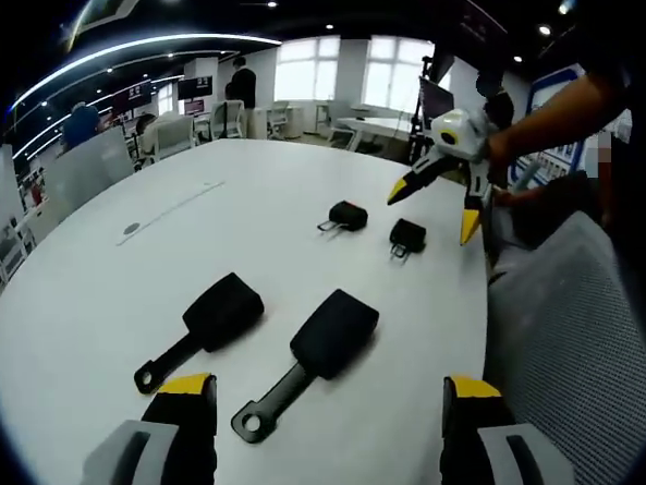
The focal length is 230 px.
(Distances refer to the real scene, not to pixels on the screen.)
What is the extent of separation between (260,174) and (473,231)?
457 mm

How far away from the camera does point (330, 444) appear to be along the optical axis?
0.119 meters

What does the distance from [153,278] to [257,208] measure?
20.8cm

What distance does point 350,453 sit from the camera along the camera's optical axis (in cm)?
11.2

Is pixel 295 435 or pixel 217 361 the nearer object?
pixel 295 435

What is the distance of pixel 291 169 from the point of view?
0.552m

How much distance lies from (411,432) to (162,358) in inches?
8.90

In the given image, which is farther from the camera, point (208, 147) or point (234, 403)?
point (208, 147)

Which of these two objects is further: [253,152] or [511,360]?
[253,152]

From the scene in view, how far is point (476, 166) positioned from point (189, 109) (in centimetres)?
357.8

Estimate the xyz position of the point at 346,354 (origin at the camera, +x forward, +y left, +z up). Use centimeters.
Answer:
(16.1, -1.8, -8.6)

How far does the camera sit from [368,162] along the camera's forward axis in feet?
2.099

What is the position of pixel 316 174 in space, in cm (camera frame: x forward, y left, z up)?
(52.7, 1.6, 15.9)

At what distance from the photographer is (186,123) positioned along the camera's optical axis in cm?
170.1

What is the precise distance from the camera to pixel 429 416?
0.432 feet

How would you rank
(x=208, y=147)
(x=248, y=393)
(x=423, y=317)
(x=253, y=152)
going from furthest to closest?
(x=208, y=147)
(x=253, y=152)
(x=423, y=317)
(x=248, y=393)

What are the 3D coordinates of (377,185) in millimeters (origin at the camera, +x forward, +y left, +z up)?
(494, -120, 128)

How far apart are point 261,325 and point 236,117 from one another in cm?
281.3

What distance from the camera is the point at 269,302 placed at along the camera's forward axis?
0.742 ft

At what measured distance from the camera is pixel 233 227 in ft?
1.104

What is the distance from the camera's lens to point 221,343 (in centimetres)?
18.0

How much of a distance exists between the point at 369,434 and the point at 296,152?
0.734m

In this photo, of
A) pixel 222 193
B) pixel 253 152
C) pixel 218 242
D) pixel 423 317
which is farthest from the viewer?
pixel 253 152
